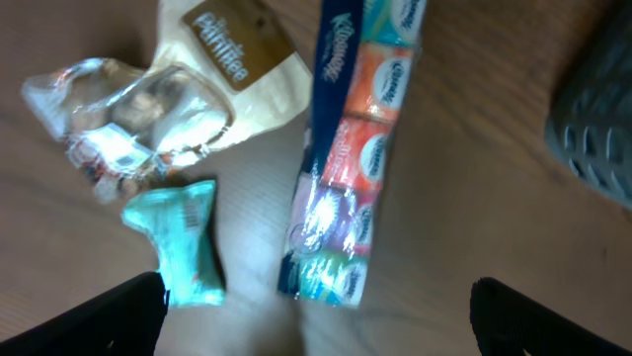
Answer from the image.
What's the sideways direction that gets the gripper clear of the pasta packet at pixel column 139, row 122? Right
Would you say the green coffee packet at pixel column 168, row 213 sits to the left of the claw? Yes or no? Yes
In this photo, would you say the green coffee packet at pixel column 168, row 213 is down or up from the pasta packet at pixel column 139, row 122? Down
